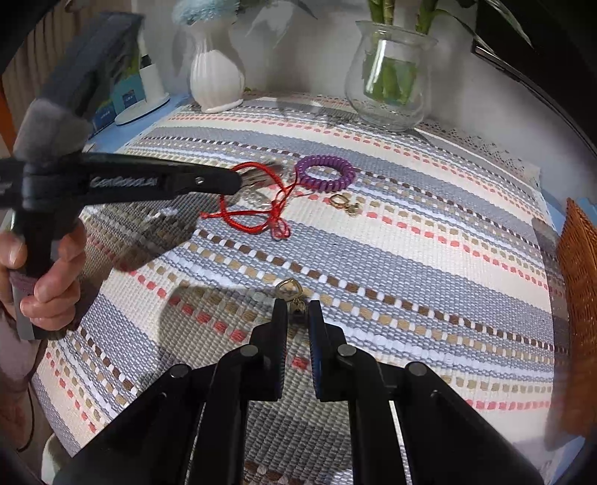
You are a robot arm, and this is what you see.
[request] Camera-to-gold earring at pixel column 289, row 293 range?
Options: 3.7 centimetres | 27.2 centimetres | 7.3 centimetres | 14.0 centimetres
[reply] 14.0 centimetres
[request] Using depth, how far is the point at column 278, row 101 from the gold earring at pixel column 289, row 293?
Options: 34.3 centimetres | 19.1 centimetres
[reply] 34.3 centimetres
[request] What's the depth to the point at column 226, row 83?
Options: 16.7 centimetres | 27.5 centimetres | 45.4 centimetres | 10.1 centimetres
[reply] 27.5 centimetres
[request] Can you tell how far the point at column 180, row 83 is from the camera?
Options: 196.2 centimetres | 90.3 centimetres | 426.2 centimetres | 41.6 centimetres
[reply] 41.6 centimetres
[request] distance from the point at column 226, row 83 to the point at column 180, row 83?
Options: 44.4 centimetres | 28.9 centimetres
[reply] 28.9 centimetres
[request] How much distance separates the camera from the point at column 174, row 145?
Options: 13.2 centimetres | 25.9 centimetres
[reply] 25.9 centimetres
